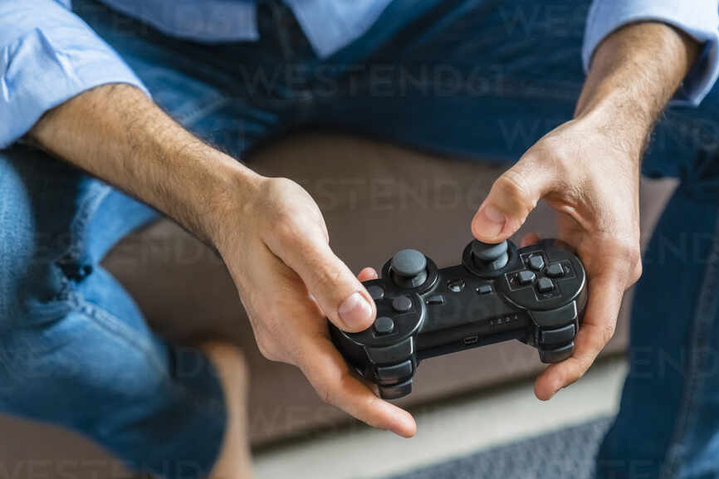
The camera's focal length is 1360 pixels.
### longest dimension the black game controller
~15.6 cm.

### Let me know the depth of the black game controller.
~82.1 cm.

